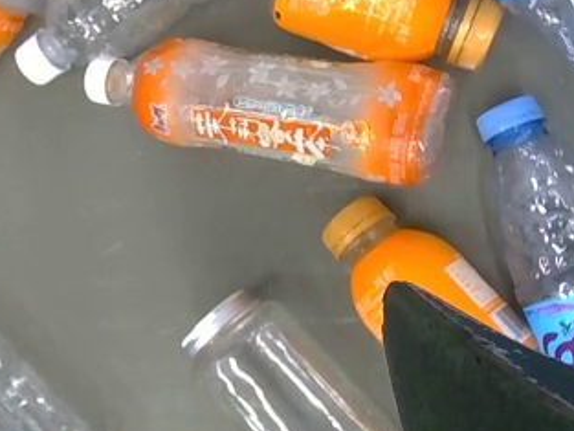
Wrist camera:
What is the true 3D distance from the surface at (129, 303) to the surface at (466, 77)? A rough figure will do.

26 centimeters

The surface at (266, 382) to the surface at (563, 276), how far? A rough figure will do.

16 centimeters

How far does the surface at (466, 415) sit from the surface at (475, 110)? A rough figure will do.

33 centimeters

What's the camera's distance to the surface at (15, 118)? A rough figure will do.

51 centimeters

